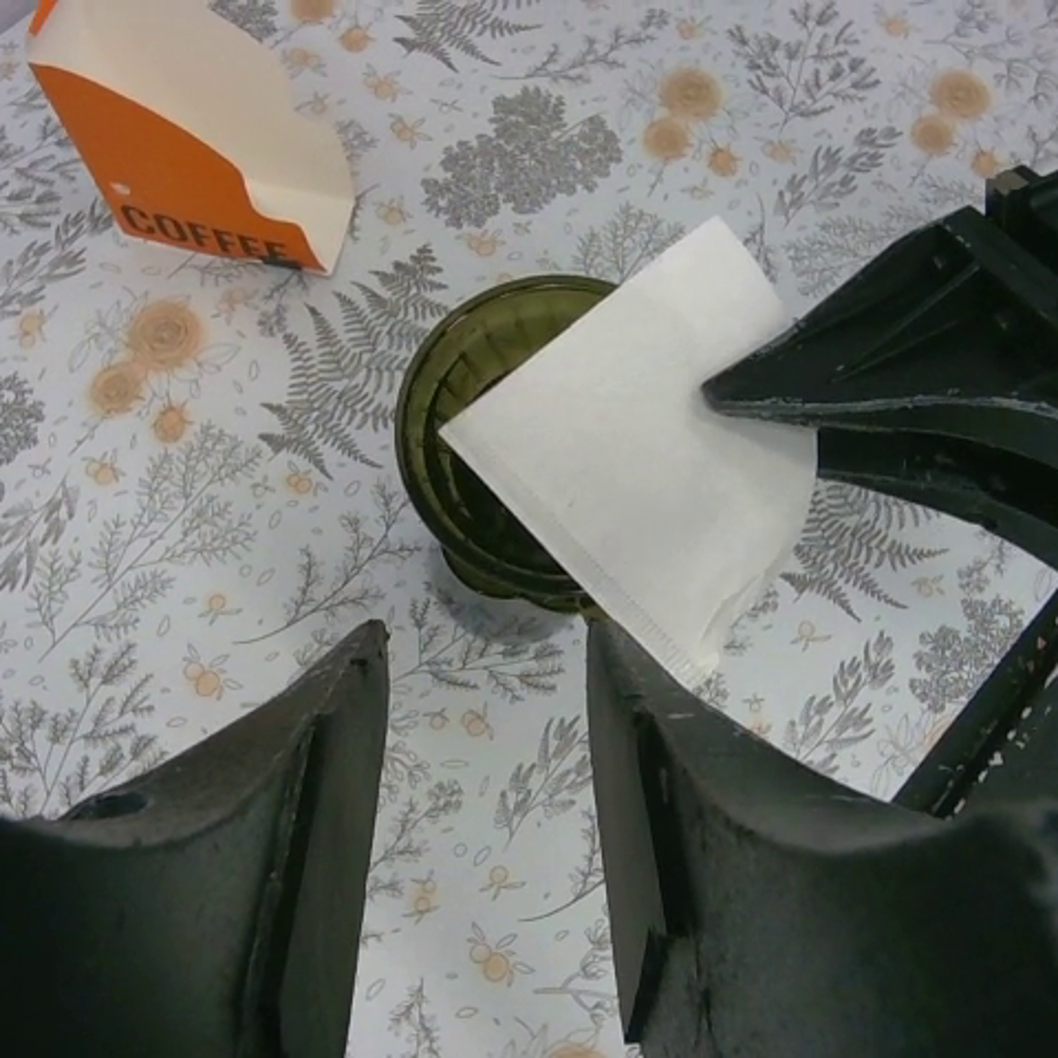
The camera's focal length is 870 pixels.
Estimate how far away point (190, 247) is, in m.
0.510
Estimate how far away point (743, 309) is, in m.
0.276
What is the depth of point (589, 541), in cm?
26.2
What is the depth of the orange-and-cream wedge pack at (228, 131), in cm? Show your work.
True size ≈ 15.0 cm
Endpoints: (51, 102), (342, 150)
Size in the image = √((342 − 51)² + (150 − 102)²) = 295 px
Distance from the camera = focal length × true size / size in the image = 870 × 15.0 / 295 = 44.2 cm
